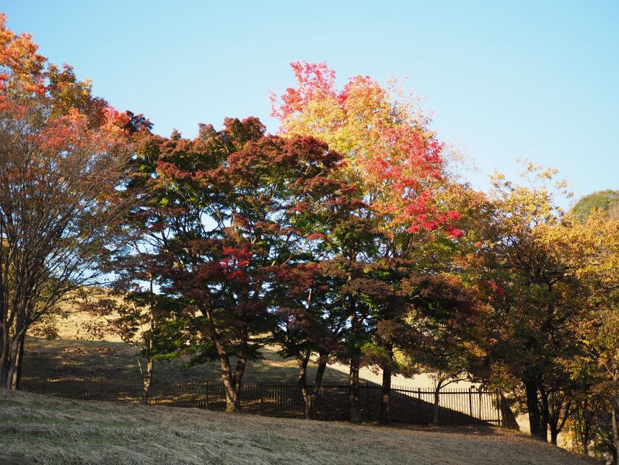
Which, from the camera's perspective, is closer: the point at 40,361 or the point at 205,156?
the point at 205,156

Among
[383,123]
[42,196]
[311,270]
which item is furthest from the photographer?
[383,123]

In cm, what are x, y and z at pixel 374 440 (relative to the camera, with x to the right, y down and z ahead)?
(165, 531, 1438)

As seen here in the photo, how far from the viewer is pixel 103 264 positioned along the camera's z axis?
16.5 m

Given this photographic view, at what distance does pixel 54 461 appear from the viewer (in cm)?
737

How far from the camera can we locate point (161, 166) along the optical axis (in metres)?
19.1

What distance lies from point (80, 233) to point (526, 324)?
52.1 feet

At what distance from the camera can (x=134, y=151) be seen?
19375 millimetres

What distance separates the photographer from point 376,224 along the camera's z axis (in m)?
20.9

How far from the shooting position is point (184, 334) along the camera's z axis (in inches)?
789

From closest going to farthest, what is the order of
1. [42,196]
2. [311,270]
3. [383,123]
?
[42,196]
[311,270]
[383,123]

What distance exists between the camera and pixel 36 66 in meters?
22.0

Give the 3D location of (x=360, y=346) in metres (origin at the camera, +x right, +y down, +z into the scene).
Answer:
(1.72, 3.86, 18.95)

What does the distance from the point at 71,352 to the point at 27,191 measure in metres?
12.0

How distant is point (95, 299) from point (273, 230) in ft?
25.3

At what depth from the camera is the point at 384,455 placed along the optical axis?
1256 cm

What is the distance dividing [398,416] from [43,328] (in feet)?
51.1

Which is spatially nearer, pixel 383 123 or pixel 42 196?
pixel 42 196

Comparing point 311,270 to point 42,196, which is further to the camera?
point 311,270

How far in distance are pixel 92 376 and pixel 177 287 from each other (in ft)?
33.8

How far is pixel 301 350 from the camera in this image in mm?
20484

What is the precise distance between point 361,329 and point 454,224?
17.7 ft

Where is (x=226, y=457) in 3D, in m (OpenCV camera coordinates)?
(-1.40, 3.80, 9.50)
